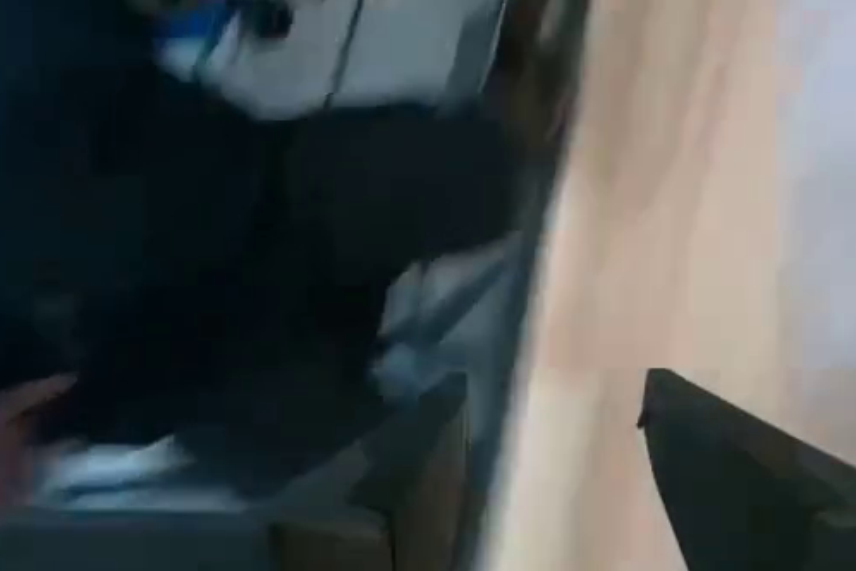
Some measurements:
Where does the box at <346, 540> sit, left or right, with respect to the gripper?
left
